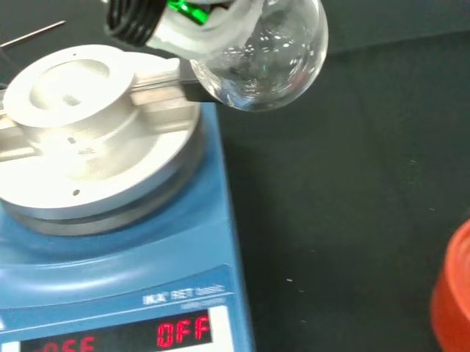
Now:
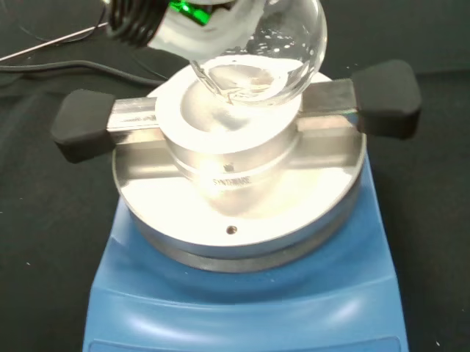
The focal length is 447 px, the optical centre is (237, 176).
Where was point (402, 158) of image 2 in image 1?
[266, 133]
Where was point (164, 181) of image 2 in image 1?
[22, 162]
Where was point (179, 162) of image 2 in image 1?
[32, 142]
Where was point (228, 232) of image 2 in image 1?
[74, 194]
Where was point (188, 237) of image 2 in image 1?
[39, 204]
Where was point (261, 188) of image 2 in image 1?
[107, 156]
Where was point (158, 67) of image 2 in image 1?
hidden
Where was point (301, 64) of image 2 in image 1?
moved
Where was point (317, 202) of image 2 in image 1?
[154, 162]
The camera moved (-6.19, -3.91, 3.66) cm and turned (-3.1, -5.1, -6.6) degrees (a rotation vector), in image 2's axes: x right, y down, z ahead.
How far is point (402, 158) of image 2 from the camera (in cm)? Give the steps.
Match in image 1: (266, 133)
Lens distortion: small
With the camera's turn undone = (266, 133) rotated by (3.1, 5.1, 6.6) degrees = (313, 114)
Disparity in x = 313 - 402 = -89 px
Pixels from centre = 313 - 237 = 76 px
Depth = (focal length * move right - pixels from centre * move ahead) / disparity = (447 * (-6.19) - 76 * 3.66) / (-89) = (-2766.93 - 278.16) / (-89) = -3045.09 / (-89) = 34.2 cm
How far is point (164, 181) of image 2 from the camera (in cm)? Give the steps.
Match in image 1: (22, 162)
Lens distortion: small
With the camera's turn undone = (22, 162) rotated by (3.1, 5.1, 6.6) degrees = (72, 117)
Disparity in x = 72 - 164 = -92 px
Pixels from centre = 72 - 237 = -165 px
Depth = (focal length * move right - pixels from centre * move ahead) / disparity = (447 * (-6.19) - (-165) * 3.66) / (-92) = (-2766.93 - (-603.9)) / (-92) = -2163.03 / (-92) = 23.5 cm
